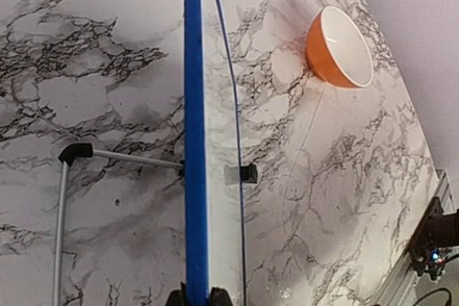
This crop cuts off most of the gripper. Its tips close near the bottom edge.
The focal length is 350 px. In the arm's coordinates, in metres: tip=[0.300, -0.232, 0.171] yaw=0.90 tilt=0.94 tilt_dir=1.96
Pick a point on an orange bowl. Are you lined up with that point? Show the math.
Orange bowl: at (329, 61)
Going straight down, the gripper lands at: (68, 265)
Error right in the image ≈ 0.267 m
Error up in the image ≈ 0.220 m
Image right, in the arm's axes = (cos(yaw), sin(yaw)) = (cos(0.90), sin(0.90)) = (0.622, 0.783)
Image up, in the arm's axes = (-sin(yaw), cos(yaw)) = (-0.783, 0.622)
Move = error right × image right + error up × image up = 0.267 × (0.622, 0.783) + 0.220 × (-0.783, 0.622) = (-0.006, 0.346) m
Target = tip + move = (0.300, -0.232) + (-0.006, 0.346) = (0.294, 0.114) m
Distance to move = √((-0.006)² + 0.346²) = 0.346 m
Lined up (within 0.02 m)? 0.346 ≥ 0.02, so no
